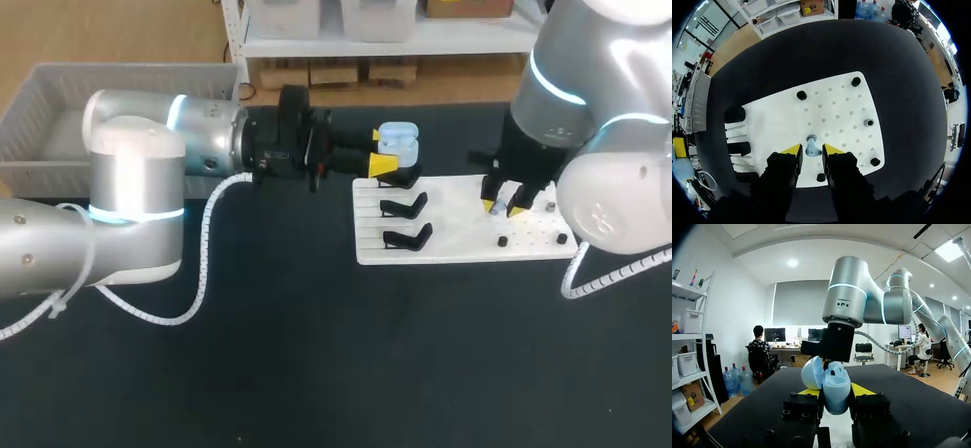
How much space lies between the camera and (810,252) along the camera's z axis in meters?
1.708

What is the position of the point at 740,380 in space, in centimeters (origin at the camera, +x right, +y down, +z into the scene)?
(-132.9, 69.3, 144.3)

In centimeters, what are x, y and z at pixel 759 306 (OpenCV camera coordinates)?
(-163.8, -77.2, 268.0)

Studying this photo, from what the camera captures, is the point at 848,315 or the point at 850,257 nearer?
the point at 848,315

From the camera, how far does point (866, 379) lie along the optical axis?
459 mm

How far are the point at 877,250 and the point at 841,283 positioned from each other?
205.1 centimetres

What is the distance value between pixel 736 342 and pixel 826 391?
2473 mm

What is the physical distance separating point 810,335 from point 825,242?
1.965 metres

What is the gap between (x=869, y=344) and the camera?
1985 millimetres

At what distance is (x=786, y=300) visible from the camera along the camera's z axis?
2883mm

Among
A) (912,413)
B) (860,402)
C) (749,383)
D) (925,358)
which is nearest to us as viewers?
(860,402)

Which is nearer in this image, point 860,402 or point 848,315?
point 860,402

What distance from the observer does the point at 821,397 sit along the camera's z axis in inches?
3.74

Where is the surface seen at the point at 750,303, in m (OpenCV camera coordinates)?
(-1.683, -0.752, 2.279)

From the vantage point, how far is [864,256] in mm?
1727

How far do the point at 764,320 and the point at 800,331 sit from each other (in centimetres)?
104.7

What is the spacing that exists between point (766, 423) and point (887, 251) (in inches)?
95.04

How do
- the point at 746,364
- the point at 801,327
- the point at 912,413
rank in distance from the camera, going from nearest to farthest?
the point at 912,413 → the point at 746,364 → the point at 801,327

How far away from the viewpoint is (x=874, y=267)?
6.625 ft

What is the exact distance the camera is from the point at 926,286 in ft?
6.769

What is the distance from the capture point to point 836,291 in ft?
0.771

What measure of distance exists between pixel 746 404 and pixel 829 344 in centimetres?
31.4

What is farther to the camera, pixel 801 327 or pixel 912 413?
pixel 801 327
